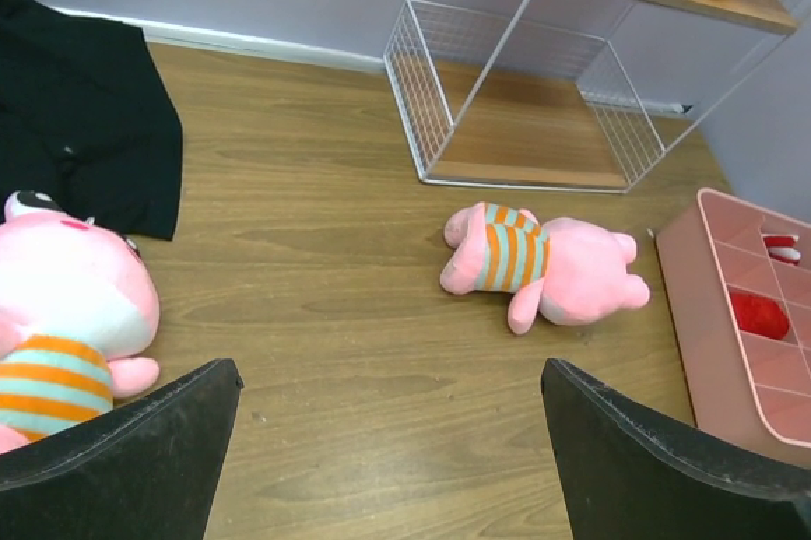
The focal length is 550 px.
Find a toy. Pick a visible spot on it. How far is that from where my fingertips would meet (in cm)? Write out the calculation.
Where the fingertips would meet: at (387, 372), depth: about 14.9 cm
Toy: at (561, 267), depth: about 51.4 cm
Forward = object depth - fingertip depth = 51.4 - 14.9 = 36.5 cm
Right of the fingertips: about 14.8 cm
Down from the fingertips: about -5.2 cm
Straight-line distance = sqrt(forward^2 + right^2 + down^2) = sqrt(36.5^2 + 14.8^2 + (-5.2)^2) = 39.7 cm
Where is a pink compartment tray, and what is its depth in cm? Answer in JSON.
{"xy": [775, 384], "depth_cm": 60.5}
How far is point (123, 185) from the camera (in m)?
0.46
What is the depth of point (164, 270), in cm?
44.5
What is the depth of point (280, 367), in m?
0.44
